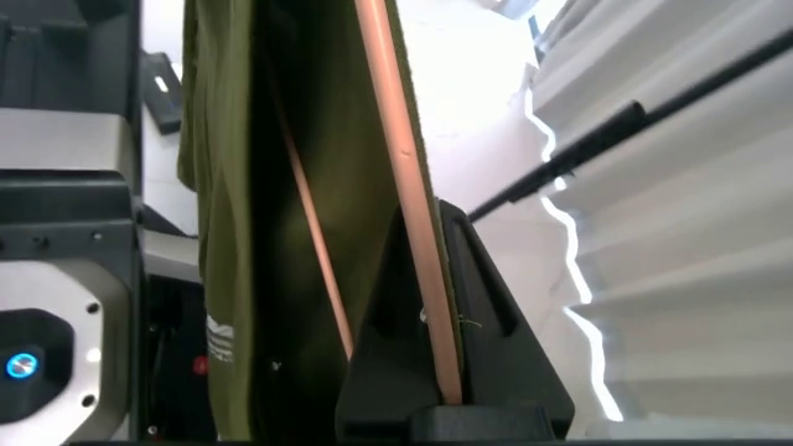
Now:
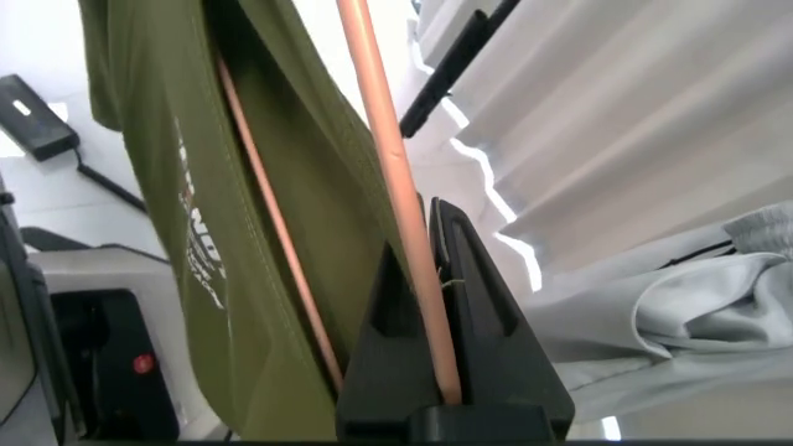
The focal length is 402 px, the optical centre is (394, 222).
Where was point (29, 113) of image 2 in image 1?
[165, 90]
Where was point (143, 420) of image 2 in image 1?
[188, 419]
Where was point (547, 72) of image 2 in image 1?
[669, 158]
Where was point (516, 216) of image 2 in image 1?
[591, 295]
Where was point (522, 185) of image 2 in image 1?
[608, 266]
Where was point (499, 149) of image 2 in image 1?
[592, 221]
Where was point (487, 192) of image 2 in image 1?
[567, 262]
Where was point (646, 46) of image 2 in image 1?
out of view
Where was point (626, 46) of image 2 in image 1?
[776, 155]
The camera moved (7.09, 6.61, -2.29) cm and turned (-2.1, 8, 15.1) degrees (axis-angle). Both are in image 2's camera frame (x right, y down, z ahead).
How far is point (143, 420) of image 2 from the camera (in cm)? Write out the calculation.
Match in image 1: (188, 419)
Lens distortion: small
Corrected for the turn = (188, 419) rotated by (2.1, -8, -15.1) degrees = (179, 472)
Disparity in y = 472 - 420 = 52 px
Pixels from centre = 472 - 222 = 250 px
Depth = (focal length * move down - pixels from centre * move ahead) / disparity = (402 * 6.61 - 250 * (-2.29)) / 52 = (2657.22 - (-572.5)) / 52 = 3229.72 / 52 = 62.1 cm
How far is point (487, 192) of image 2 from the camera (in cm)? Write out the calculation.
Match in image 1: (567, 262)
Lens distortion: small
Corrected for the turn = (567, 262) rotated by (2.1, -8, -15.1) degrees = (507, 209)
Disparity in x = 507 - 487 = 20 px
Pixels from centre = 507 - 394 = 113 px
Depth = (focal length * move right - pixels from centre * move ahead) / disparity = (402 * 7.09 - 113 * (-2.29)) / 20 = (2850.18 - (-258.77)) / 20 = 3108.95 / 20 = 155.4 cm
